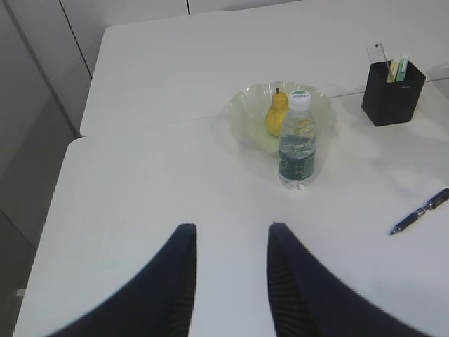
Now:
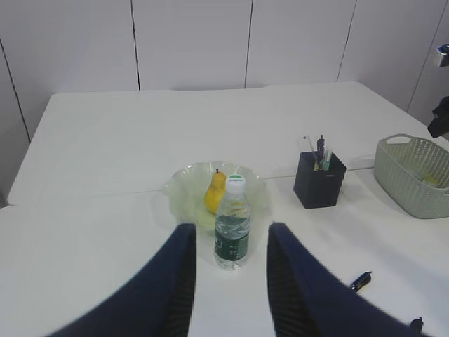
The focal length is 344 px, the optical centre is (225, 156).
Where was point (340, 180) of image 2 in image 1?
[417, 92]
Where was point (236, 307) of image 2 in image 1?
[304, 224]
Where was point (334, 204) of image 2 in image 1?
[409, 120]
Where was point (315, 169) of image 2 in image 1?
[388, 81]
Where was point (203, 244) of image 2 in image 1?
[267, 166]
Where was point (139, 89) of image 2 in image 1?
[189, 13]
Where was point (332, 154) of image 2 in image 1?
[408, 62]
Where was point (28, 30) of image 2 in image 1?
out of view
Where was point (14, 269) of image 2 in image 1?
[95, 192]
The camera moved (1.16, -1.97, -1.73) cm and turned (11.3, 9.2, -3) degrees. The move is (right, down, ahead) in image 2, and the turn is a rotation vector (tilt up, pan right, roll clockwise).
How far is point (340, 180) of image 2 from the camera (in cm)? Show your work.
In image 1: (417, 92)
Lens distortion: small
Without the rotation = (417, 92) rotated by (-11.3, -9.2, 3) degrees = (349, 171)
Disparity in x = 349 - 340 = 9 px, too small to triangulate
Depth ≈ 72.7 cm
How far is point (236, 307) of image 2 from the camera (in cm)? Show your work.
In image 1: (304, 224)
Lens distortion: small
Without the rotation = (304, 224) rotated by (-11.3, -9.2, 3) degrees = (245, 299)
Disparity in x = 245 - 236 = 9 px, too small to triangulate
Depth ≈ 54.8 cm
